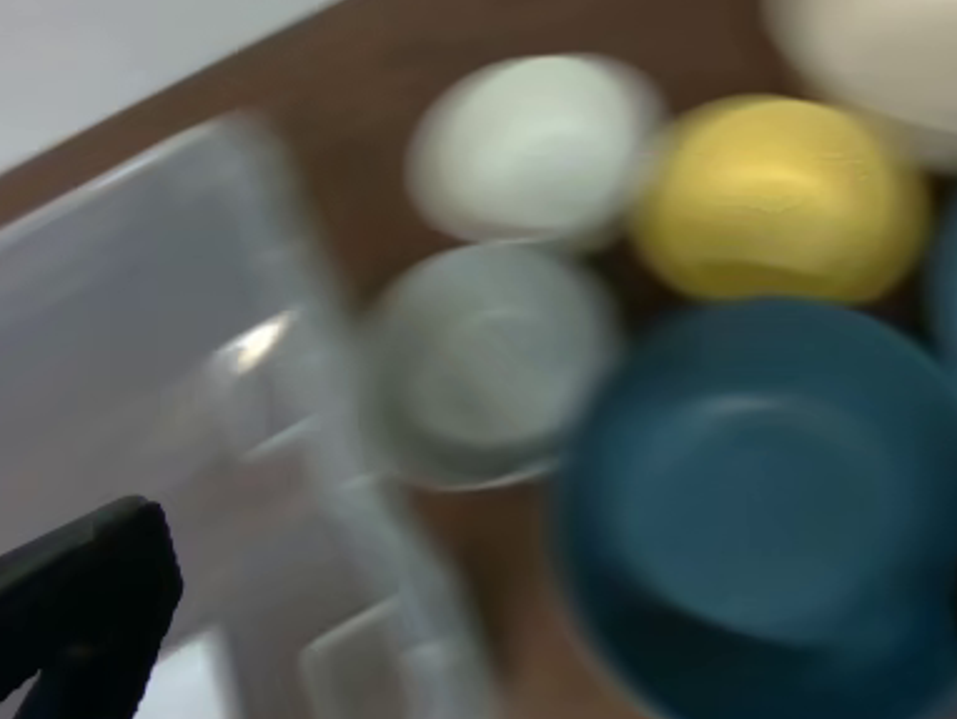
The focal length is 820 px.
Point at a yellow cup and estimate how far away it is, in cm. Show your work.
Location: (785, 209)
Edges: (646, 193), (929, 203)
Size in the image = sqrt((929 - 646)**2 + (203 - 193)**2) = 283 px
Physical size ~ 14.0 cm
Distance = focal length * physical size / size in the image = 820 * 14.0 / 283 = 40.6 cm
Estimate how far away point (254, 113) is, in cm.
54.9
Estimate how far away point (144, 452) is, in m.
0.437
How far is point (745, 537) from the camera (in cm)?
34.8
